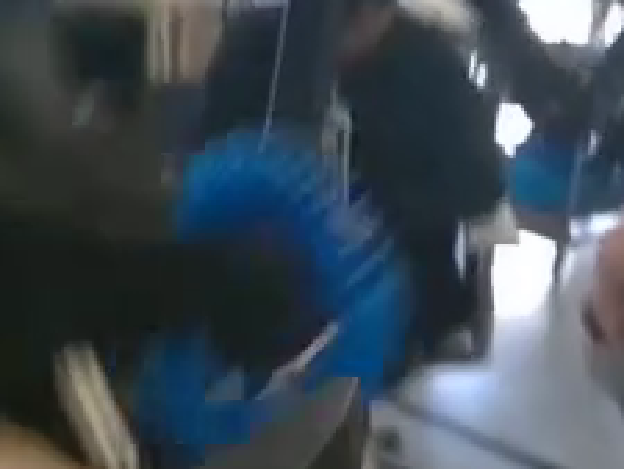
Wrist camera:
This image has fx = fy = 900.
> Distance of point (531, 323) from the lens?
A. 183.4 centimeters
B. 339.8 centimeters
B
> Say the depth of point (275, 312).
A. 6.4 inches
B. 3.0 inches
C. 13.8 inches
A
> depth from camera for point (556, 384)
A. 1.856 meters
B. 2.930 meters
B
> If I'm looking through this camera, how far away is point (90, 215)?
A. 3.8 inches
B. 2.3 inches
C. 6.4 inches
C
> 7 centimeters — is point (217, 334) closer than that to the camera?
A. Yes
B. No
B
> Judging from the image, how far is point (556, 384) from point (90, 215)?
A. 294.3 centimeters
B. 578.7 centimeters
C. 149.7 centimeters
A
